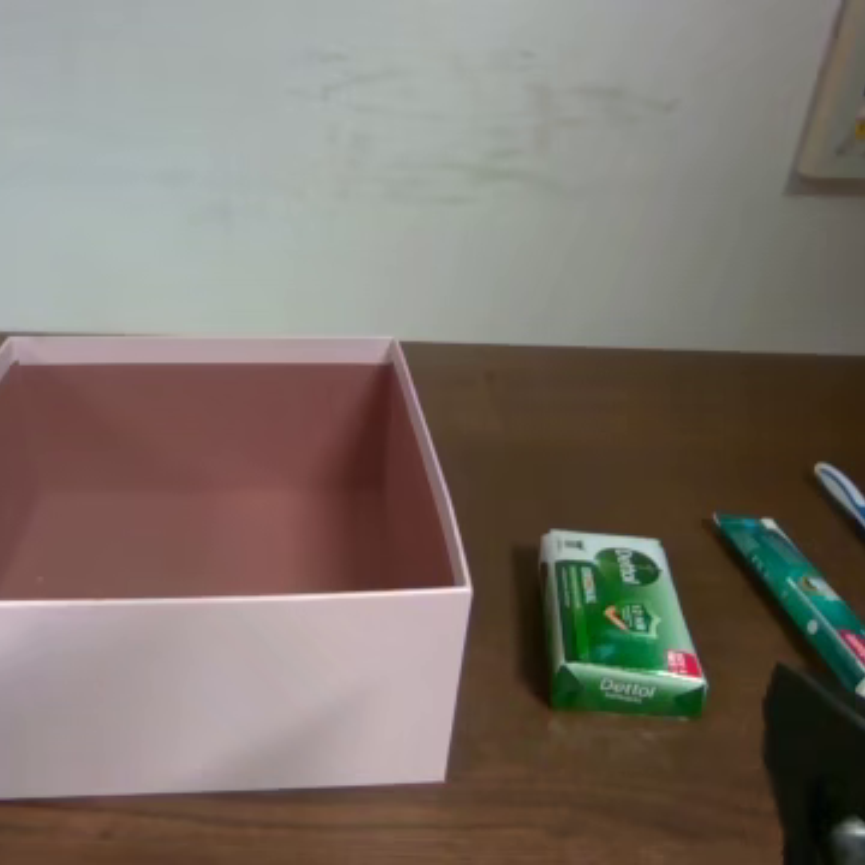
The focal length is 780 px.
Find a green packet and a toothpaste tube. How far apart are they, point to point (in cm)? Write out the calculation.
Green packet: pixel (621, 640), depth ≈ 30.7 cm
Toothpaste tube: pixel (849, 647), depth ≈ 31.7 cm
Offset in the image plane ≈ 9.8 cm
Depth offset = 31.7 - 30.7 = 1.0 cm
Straight-line distance = sqrt(offset in the image plane^2 + depth offset^2) = sqrt(9.8^2 + 1.0^2) = 9.9 cm
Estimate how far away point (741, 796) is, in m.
0.278
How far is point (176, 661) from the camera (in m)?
0.238
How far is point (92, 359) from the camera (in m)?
0.387
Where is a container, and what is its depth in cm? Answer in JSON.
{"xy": [154, 549], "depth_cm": 39.1}
